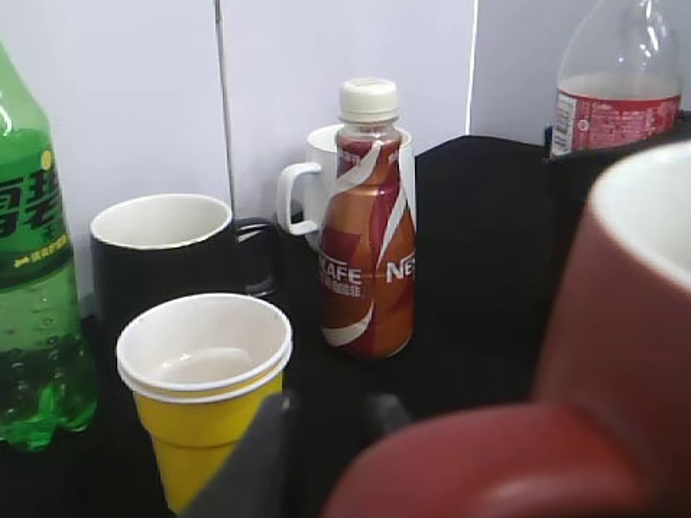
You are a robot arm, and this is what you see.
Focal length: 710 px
(1) How far is the surface at column 437, row 38 from me, looking through this camera? No need to be exact.
Solution: Approx. 77cm
(2) Compute the depth of the surface at column 545, row 15 in camera coordinates. No need to be exact.
Solution: Approx. 79cm
(3) How far is the surface at column 521, row 384 located from the surface at column 437, row 38? No need to be exact.
Solution: Approx. 48cm
